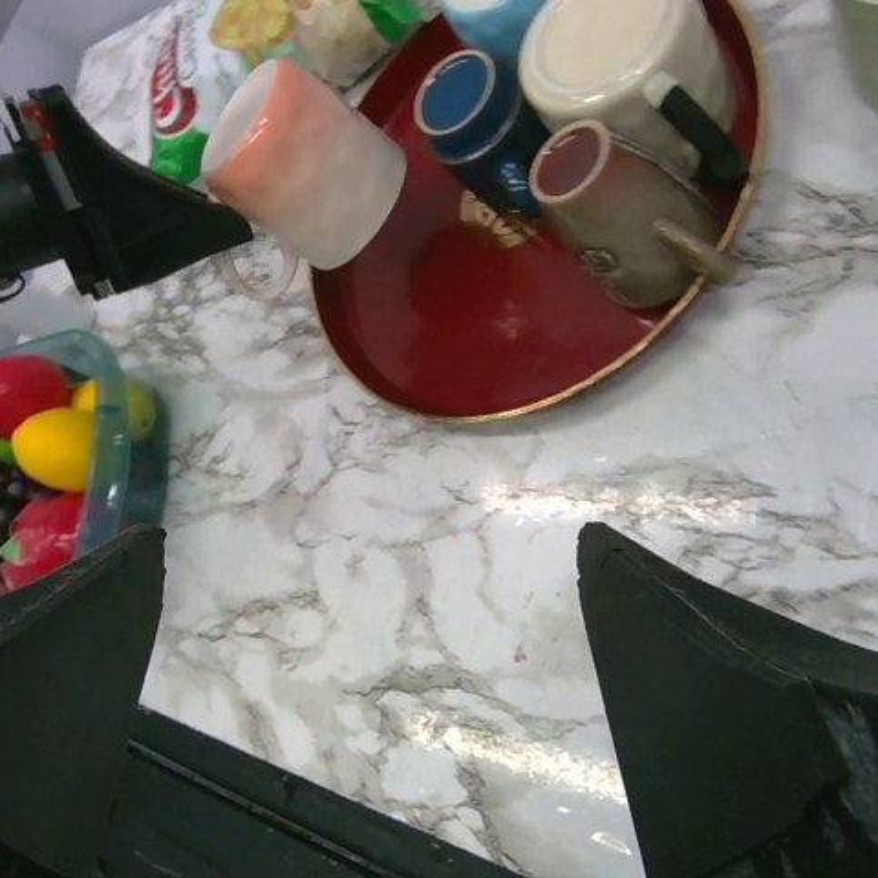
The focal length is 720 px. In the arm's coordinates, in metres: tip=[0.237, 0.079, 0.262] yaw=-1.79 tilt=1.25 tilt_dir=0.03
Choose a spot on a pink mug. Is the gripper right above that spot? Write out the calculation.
Pink mug: pixel (293, 156)
Where the gripper would land: (701, 604)
Error right in the image ≈ -0.137 m
Error up in the image ≈ 0.229 m
Image right, in the arm's axes = (cos(yaw), sin(yaw)) = (cos(-1.79), sin(-1.79)) = (-0.217, -0.976)
Image up, in the arm's axes = (-sin(yaw), cos(yaw)) = (0.976, -0.217)
Move = error right · image right + error up · image up = -0.137 · (-0.217, -0.976) + 0.229 · (0.976, -0.217) = (0.253, 0.084) m
New position = tip + move = (0.237, 0.079) + (0.253, 0.084) = (0.490, 0.163) m
Distance to move = √(0.253² + 0.084²) = 0.267 m
Lined up (within 0.02 m)? 0.267 ≥ 0.02, so no
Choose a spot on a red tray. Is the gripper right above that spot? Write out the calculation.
Red tray: pixel (463, 315)
Where the gripper would land: (701, 604)
Error right in the image ≈ -0.119 m
Error up in the image ≈ 0.185 m
Image right, in the arm's axes = (cos(yaw), sin(yaw)) = (cos(-1.79), sin(-1.79)) = (-0.217, -0.976)
Image up, in the arm's axes = (-sin(yaw), cos(yaw)) = (0.976, -0.217)
Move = error right · image right + error up · image up = -0.119 · (-0.217, -0.976) + 0.185 · (0.976, -0.217) = (0.206, 0.076) m
New position = tip + move = (0.237, 0.079) + (0.206, 0.076) = (0.443, 0.155) m
Distance to move = √(0.206² + 0.076²) = 0.220 m
Lined up (within 0.02 m)? 0.220 ≥ 0.02, so no
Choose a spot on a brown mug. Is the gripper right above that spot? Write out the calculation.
Brown mug: pixel (642, 229)
Where the gripper would land: (701, 604)
Error right in the image ≈ 0.014 m (measured in the arm's xy plane; from this camera angle, the point appears left of the landing spot)
Error up in the image ≈ 0.163 m
Image right, in the arm's axes = (cos(yaw), sin(yaw)) = (cos(-1.79), sin(-1.79)) = (-0.217, -0.976)
Image up, in the arm's axes = (-sin(yaw), cos(yaw)) = (0.976, -0.217)
Move = error right · image right + error up · image up = 0.014 · (-0.217, -0.976) + 0.163 · (0.976, -0.217) = (0.156, -0.049) m
New position = tip + move = (0.237, 0.079) + (0.156, -0.049) = (0.393, 0.030) m
Distance to move = √(0.156² + (-0.049)²) = 0.164 m
Lined up (within 0.02 m)? 0.164 ≥ 0.02, so no
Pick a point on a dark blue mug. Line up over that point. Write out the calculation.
Dark blue mug: pixel (485, 132)
Where the gripper would land: (701, 604)
Error right in the image ≈ -0.058 m
Error up in the image ≈ 0.245 m
Image right, in the arm's axes = (cos(yaw), sin(yaw)) = (cos(-1.79), sin(-1.79)) = (-0.217, -0.976)
Image up, in the arm's axes = (-sin(yaw), cos(yaw)) = (0.976, -0.217)
Move = error right · image right + error up · image up = -0.058 · (-0.217, -0.976) + 0.245 · (0.976, -0.217) = (0.252, 0.003) m
New position = tip + move = (0.237, 0.079) + (0.252, 0.003) = (0.489, 0.082) m
Distance to move = √(0.252² + 0.003²) = 0.252 m
Already lined up (within 0.02 m)? 0.252 ≥ 0.02, so no
